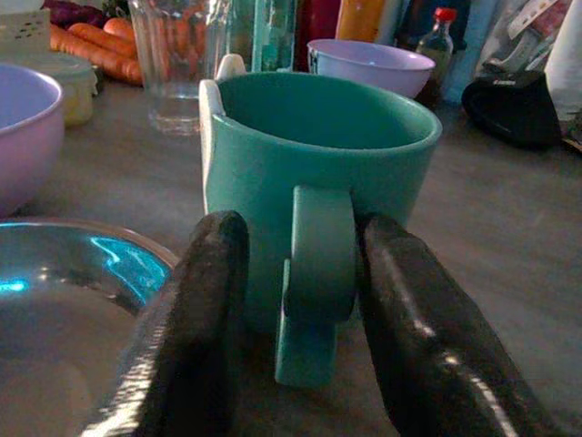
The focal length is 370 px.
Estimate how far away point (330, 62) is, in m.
0.381
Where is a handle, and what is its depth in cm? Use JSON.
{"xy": [320, 269], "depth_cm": 7.9}
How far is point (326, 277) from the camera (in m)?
0.078
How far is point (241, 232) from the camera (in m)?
0.087
